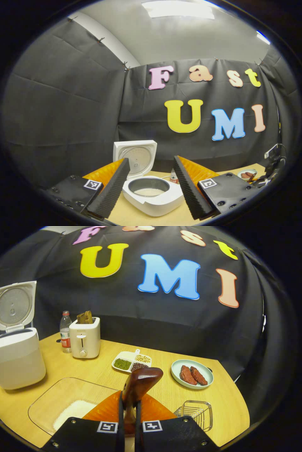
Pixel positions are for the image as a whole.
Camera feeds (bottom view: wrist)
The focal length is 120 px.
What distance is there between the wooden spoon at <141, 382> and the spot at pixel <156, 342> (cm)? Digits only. 60.7
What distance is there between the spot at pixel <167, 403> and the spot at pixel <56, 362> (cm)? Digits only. 48.5
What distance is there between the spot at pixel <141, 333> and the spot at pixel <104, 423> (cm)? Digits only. 62.9
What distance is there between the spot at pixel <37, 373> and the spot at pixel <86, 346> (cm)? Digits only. 24.5
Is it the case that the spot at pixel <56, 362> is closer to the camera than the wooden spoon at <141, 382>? No
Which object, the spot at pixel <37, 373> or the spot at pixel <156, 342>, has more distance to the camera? spot at pixel <156, 342>
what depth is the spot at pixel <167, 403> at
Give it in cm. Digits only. 29.6
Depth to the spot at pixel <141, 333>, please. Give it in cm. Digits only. 67.4
